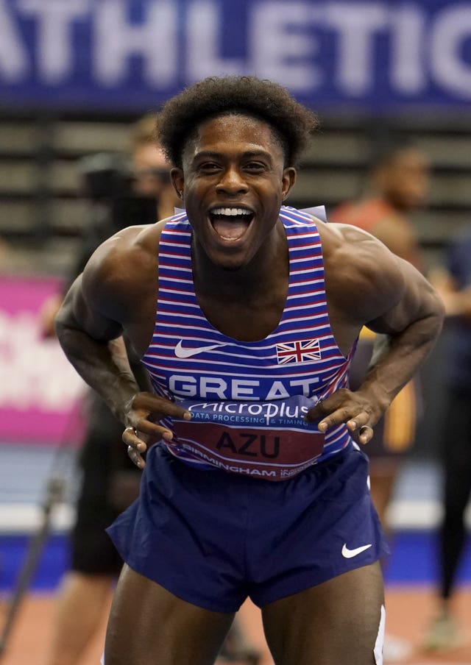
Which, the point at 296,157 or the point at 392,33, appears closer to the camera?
the point at 296,157

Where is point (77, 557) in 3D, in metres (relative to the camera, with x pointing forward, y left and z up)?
(7.27, 0.47, -0.67)

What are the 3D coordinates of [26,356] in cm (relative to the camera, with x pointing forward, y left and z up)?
(1509, 129, -15)

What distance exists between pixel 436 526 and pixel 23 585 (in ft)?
12.1

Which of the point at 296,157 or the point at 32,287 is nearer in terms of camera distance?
the point at 296,157

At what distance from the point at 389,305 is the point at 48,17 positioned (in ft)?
27.4

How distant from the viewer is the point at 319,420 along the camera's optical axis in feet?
15.5

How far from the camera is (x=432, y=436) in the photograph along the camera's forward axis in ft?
52.3

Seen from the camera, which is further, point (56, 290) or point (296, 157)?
point (56, 290)

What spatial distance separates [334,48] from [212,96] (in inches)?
345

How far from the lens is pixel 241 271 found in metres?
4.82

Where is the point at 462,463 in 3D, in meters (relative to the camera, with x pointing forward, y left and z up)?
(9.47, -0.87, -0.50)

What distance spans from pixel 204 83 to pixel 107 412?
248 cm

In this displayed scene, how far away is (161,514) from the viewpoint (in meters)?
5.03

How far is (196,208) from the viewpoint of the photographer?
15.0 ft

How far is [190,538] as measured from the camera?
16.2 feet

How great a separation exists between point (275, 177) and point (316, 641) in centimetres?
89

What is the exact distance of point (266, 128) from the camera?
466 cm

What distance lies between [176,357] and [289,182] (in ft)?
1.42

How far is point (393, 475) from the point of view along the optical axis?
8.70 m

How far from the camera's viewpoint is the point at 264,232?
4.62 meters
